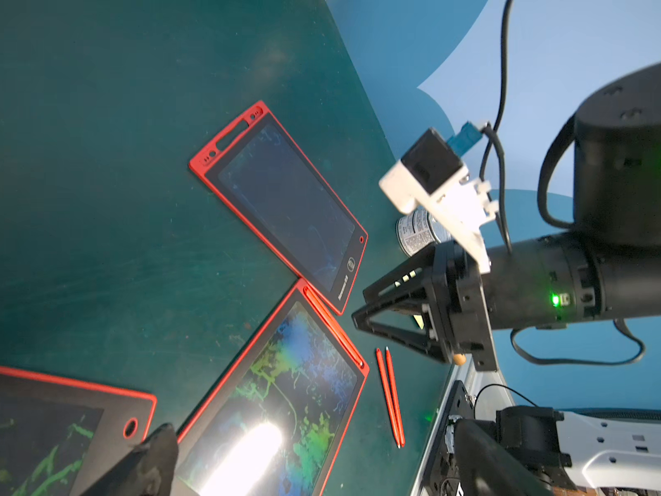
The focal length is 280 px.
1. Along the viewing direction, how far away is the scribbled writing tablet at <276, 386>? Round it.
around 24 cm
2. Measure how far the scribbled writing tablet at <276, 386> and the point at <241, 177> are from each other. Round it.
around 19 cm
3. Between the point at <276, 59> and the point at <241, 177>, which is further from where the shot was taken?
the point at <276, 59>
4. Where along the depth axis is the point at <218, 151>, counting from the camera? Round it.
around 27 cm
5. Measure the point at <276, 59> to the point at <636, 180>, straight line. Round it.
around 38 cm
6. Who is nearer to the camera, the point at <192, 109> or the point at <39, 463>?
the point at <39, 463>
7. Distance, the point at <192, 109> to the point at <265, 135>? Round it.
around 8 cm
